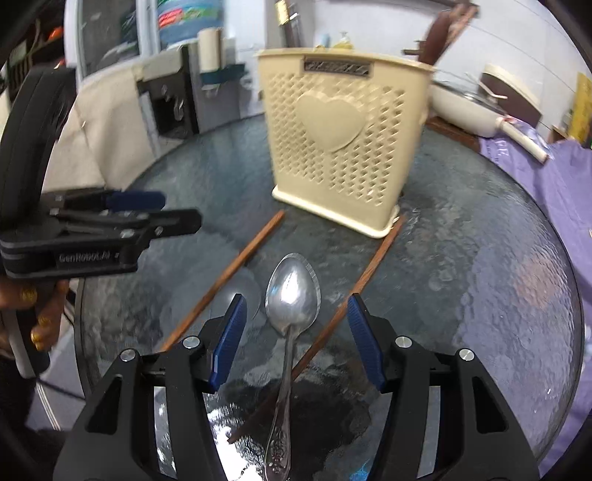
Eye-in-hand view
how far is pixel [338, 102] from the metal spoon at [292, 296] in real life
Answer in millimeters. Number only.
140
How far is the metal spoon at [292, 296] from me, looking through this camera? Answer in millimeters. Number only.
146
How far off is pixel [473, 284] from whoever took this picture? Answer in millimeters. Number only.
166
